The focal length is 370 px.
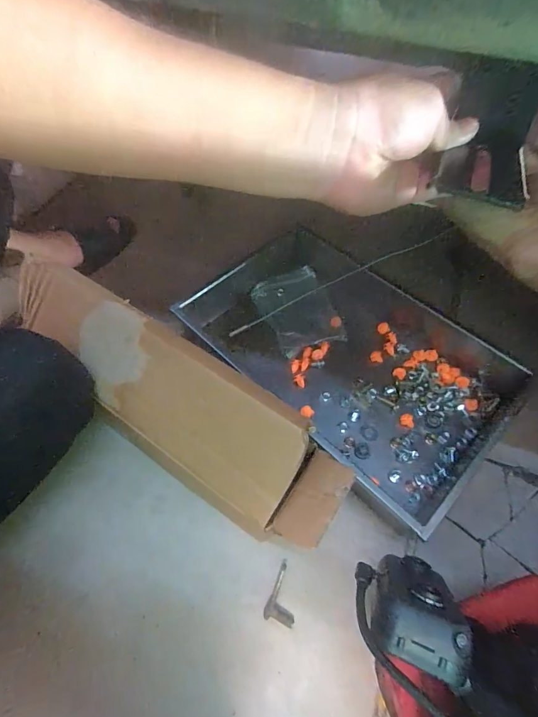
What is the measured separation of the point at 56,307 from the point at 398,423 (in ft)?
1.517

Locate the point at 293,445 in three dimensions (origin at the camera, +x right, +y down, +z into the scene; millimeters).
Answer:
(23, 83, 348)

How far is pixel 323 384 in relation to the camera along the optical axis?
52.4 cm

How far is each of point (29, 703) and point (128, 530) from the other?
0.166m

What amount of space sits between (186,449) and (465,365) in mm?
401

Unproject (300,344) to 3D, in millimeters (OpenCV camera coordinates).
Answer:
(46, -21, 550)

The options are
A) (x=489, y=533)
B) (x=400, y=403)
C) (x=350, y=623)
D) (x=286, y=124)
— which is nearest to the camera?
(x=286, y=124)

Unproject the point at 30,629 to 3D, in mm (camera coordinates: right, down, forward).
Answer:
(-243, 277, 358)

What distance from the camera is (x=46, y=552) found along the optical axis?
0.396 m

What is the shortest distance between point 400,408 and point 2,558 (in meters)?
0.505

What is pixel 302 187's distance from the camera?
0.743 feet

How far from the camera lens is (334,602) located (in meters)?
0.371

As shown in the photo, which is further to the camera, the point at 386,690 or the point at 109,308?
the point at 109,308

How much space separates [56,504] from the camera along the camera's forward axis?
0.423 meters

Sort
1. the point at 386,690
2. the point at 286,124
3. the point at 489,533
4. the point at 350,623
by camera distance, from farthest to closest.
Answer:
1. the point at 489,533
2. the point at 350,623
3. the point at 386,690
4. the point at 286,124

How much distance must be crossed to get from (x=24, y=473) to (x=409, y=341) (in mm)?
547

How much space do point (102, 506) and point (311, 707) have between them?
0.982 ft

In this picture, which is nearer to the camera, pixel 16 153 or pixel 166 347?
pixel 16 153

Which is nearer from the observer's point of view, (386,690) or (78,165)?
(78,165)

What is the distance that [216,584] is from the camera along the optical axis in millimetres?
386

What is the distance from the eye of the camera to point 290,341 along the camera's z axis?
55.4cm

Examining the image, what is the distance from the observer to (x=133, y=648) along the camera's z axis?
356mm

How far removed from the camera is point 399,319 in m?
0.564
